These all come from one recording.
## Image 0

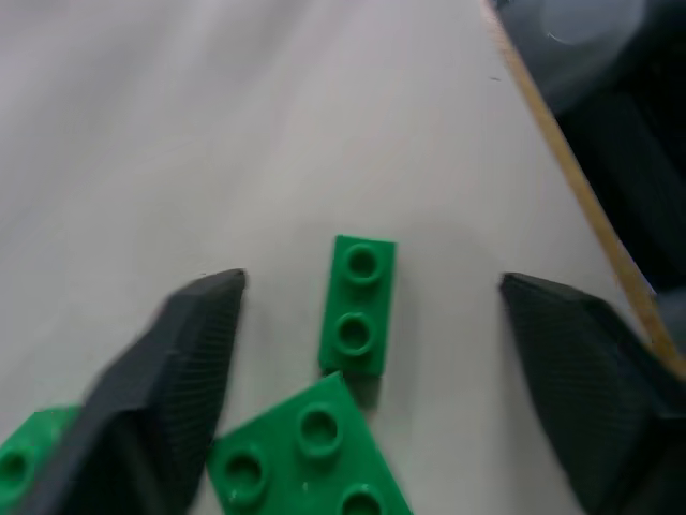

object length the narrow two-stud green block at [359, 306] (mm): 31
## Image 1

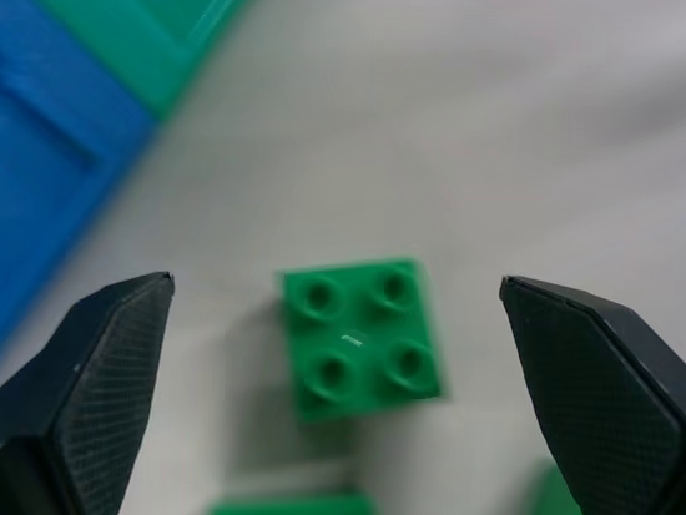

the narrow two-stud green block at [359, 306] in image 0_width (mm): 14
